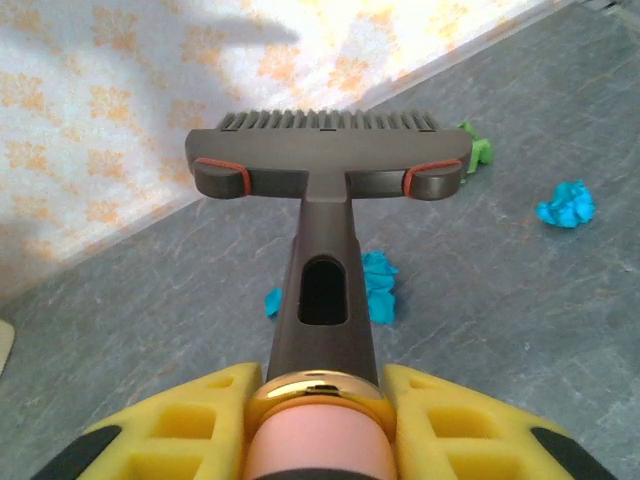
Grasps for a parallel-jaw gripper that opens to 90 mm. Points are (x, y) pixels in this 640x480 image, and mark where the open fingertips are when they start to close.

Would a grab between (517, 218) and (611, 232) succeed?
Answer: Yes

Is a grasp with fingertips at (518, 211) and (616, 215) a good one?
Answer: Yes

